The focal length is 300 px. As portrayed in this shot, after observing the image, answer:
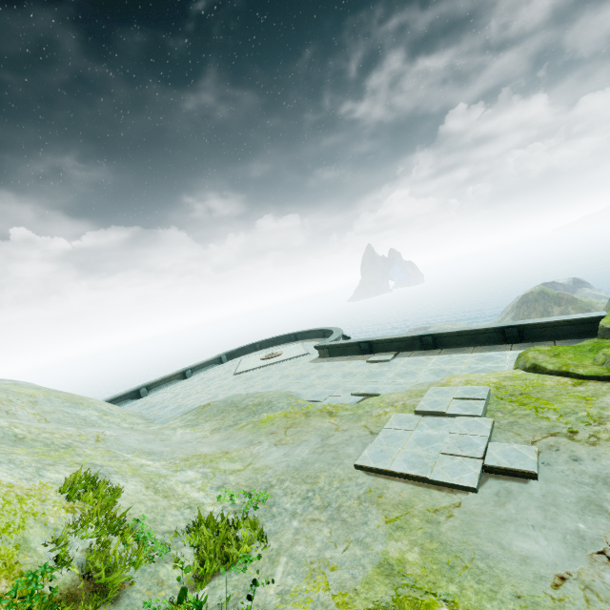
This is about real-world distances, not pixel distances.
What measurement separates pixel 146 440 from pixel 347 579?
7801mm

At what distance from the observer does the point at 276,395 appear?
44.1 ft

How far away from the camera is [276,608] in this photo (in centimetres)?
385

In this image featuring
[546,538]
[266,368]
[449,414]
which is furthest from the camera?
[266,368]

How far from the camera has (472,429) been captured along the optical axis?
6.76 metres

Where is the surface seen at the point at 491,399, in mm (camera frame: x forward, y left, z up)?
(8070, -4930, -2509)

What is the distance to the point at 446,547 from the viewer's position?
14.1 feet

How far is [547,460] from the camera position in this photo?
5500 mm

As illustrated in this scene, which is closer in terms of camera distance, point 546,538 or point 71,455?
point 546,538

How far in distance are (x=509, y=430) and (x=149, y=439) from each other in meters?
9.98

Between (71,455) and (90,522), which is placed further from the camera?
(71,455)

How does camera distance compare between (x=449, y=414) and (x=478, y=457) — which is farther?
(x=449, y=414)

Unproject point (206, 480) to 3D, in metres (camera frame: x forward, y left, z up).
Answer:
(7.05, 2.28, -4.06)

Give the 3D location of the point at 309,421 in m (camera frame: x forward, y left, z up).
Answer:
(9.69, -0.14, -3.71)

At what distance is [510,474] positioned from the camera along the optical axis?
535cm

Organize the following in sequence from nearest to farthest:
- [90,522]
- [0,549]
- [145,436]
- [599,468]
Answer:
[0,549] < [90,522] < [599,468] < [145,436]

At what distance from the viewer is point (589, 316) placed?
39.0 feet

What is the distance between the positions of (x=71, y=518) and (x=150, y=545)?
4.13ft

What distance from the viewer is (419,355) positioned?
15.4 m

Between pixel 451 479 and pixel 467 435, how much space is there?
149 centimetres

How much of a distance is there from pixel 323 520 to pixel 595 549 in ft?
12.3

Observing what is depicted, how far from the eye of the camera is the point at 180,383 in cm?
2409

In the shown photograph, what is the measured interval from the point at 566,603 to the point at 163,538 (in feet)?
18.3
